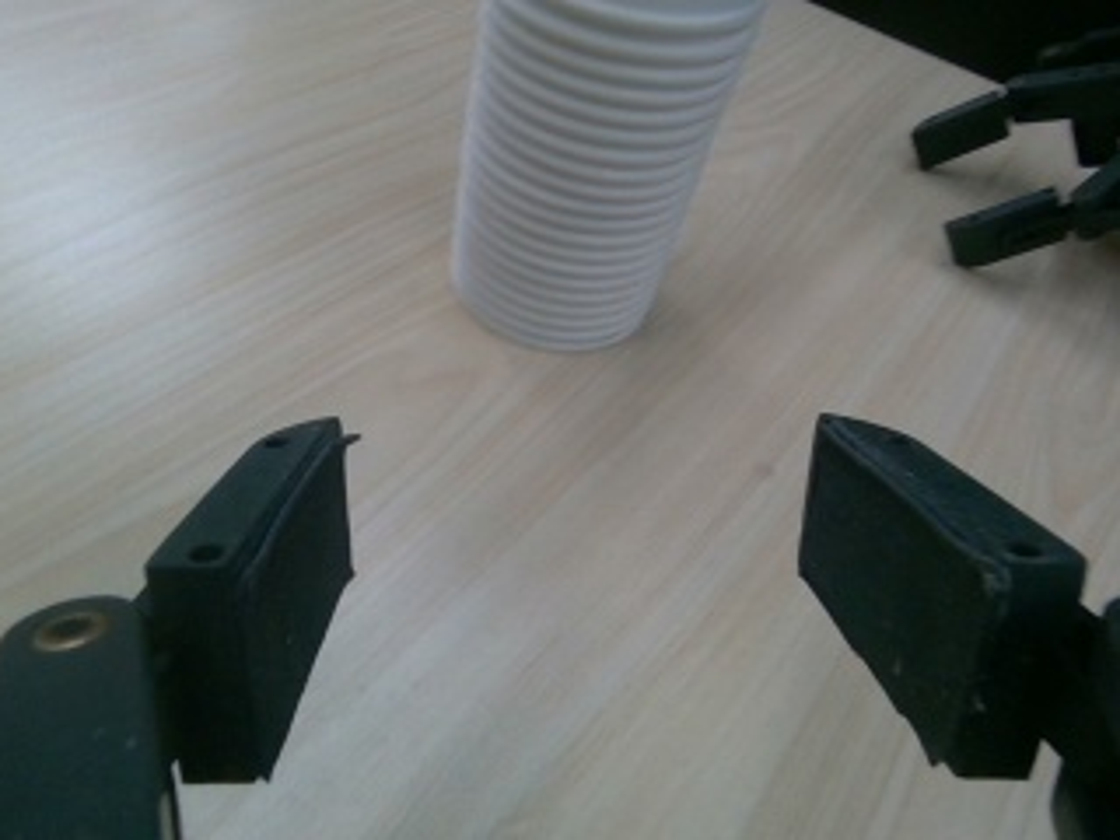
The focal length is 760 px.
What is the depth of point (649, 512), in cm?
21.5
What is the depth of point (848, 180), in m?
0.358
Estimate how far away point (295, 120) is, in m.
0.318
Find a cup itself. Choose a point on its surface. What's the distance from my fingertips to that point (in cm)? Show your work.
Where the fingertips would meet: pixel (569, 470), depth ≈ 11.4 cm
Cup itself: pixel (603, 75), depth ≈ 18.1 cm
Forward = object depth − fingertip depth = 18.1 − 11.4 = 6.7 cm
Right of the fingertips ≈ 1.4 cm
Down from the fingertips ≈ -9.0 cm
Straight-line distance = √(forward² + right² + down²) = √(6.7² + 1.4² + (-9.0)²) = 11.3 cm
